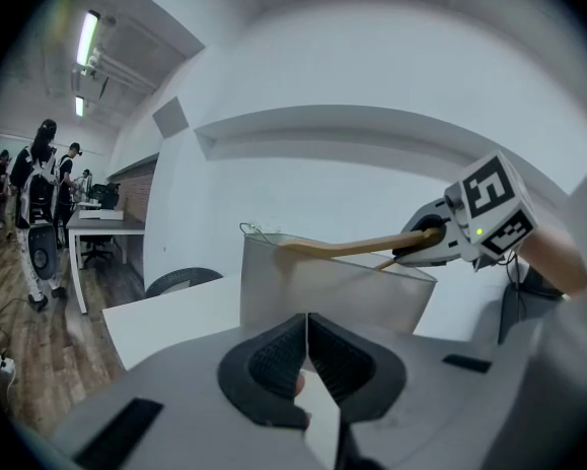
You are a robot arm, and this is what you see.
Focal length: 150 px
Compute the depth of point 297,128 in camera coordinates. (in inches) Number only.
24.7
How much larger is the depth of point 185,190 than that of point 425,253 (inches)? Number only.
24.8
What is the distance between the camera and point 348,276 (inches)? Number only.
8.0
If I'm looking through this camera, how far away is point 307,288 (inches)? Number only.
8.8
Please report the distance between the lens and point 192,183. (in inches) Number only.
32.5
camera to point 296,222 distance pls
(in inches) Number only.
25.3
